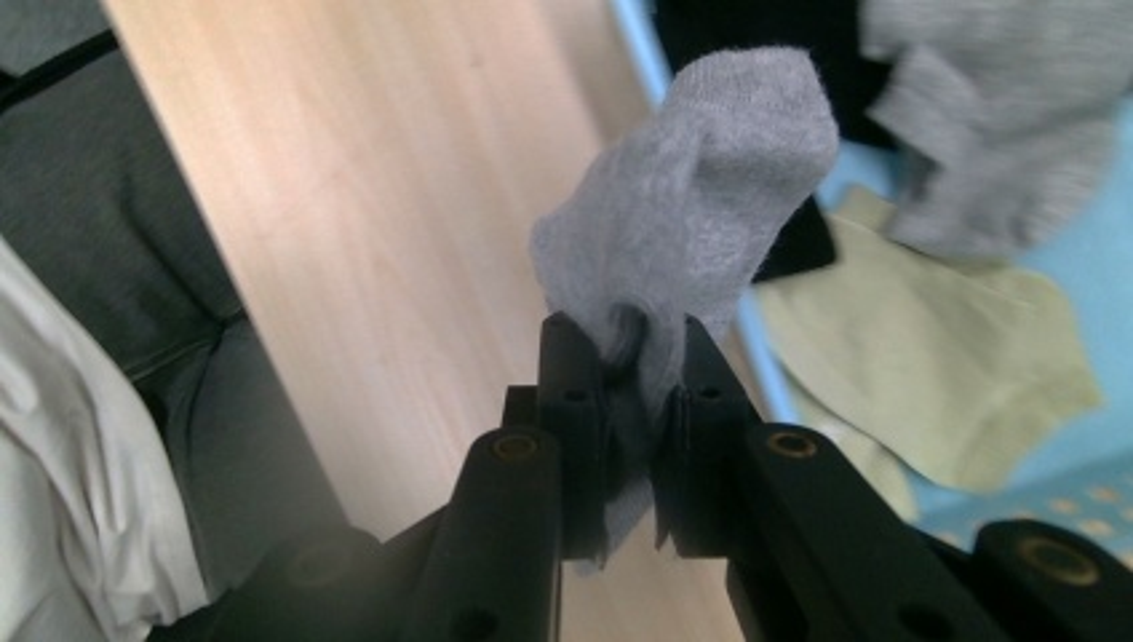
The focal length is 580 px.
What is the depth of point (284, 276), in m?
0.27
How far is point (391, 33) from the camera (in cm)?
25.3
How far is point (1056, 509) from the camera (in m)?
0.23
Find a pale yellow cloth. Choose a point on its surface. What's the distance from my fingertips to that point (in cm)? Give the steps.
Where the fingertips would meet: pixel (611, 365), depth ≈ 11.2 cm
Pale yellow cloth: pixel (931, 346), depth ≈ 23.4 cm
Forward = object depth - fingertip depth = 23.4 - 11.2 = 12.2 cm
Right of the fingertips ≈ 14.0 cm
Down from the fingertips ≈ 0.1 cm
Distance = √(forward² + right² + down²) = √(12.2² + 14.0² + 0.1²) = 18.6 cm
